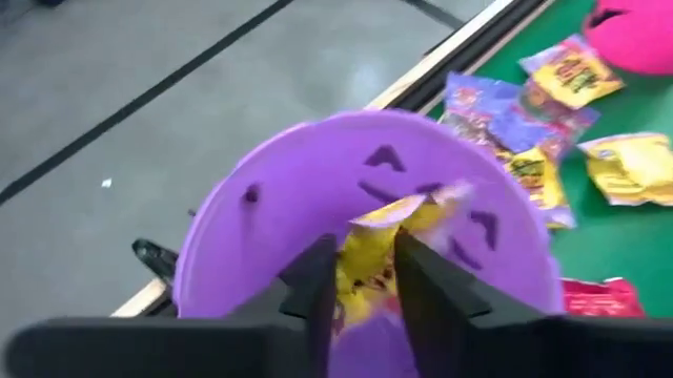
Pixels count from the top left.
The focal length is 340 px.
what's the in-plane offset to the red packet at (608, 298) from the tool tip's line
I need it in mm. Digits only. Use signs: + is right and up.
189, -104
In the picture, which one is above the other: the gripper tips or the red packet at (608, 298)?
the gripper tips
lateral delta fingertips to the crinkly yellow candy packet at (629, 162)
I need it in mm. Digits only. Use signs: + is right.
230
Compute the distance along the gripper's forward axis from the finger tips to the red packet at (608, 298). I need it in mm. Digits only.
111
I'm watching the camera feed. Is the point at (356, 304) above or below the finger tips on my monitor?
below
